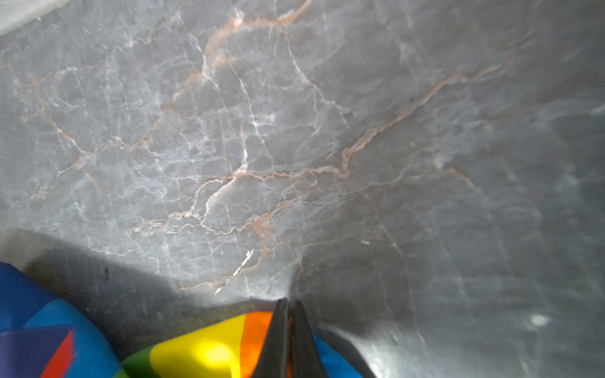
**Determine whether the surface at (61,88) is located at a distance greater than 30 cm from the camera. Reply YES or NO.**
NO

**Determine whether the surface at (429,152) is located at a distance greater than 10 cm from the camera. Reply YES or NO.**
NO

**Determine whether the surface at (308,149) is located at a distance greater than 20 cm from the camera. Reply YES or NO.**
NO

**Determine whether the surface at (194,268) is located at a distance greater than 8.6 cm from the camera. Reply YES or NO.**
YES

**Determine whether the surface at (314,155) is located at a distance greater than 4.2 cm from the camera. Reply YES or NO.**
YES

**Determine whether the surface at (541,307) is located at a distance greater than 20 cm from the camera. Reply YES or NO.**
NO

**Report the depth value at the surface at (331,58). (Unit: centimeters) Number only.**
8.8

